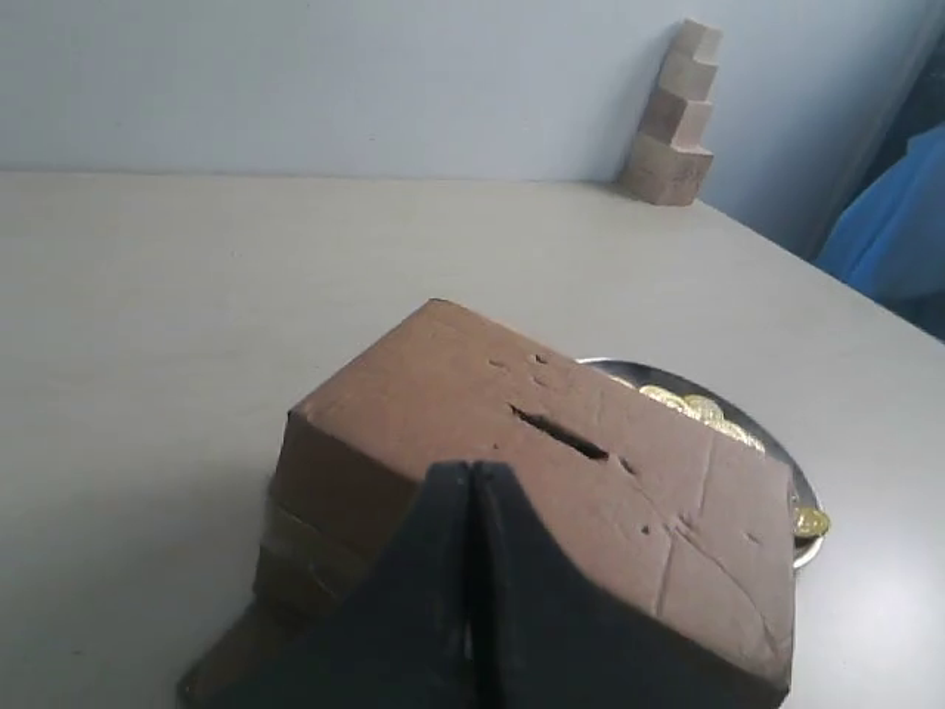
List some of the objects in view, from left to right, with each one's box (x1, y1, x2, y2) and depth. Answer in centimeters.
- brown cardboard box: [177, 603, 316, 709], 29.3 cm
- brown cardboard box: [254, 501, 369, 617], 28.1 cm
- brown cardboard box: [272, 301, 793, 703], 27.2 cm
- round metal plate: [579, 357, 824, 570], 55.4 cm
- stacked wooden block tower: [620, 19, 722, 205], 96.8 cm
- brown cardboard box: [620, 131, 713, 205], 98.3 cm
- gold coin: [639, 386, 697, 418], 53.7 cm
- brown cardboard box: [639, 87, 713, 148], 95.6 cm
- brown cardboard box: [657, 50, 718, 102], 92.5 cm
- brown cardboard box: [672, 19, 722, 64], 90.6 cm
- gold coin: [684, 394, 724, 421], 53.8 cm
- gold coin: [706, 419, 749, 445], 52.3 cm
- gold coin: [794, 507, 831, 539], 44.4 cm
- blue plastic bag: [815, 124, 945, 304], 176.8 cm

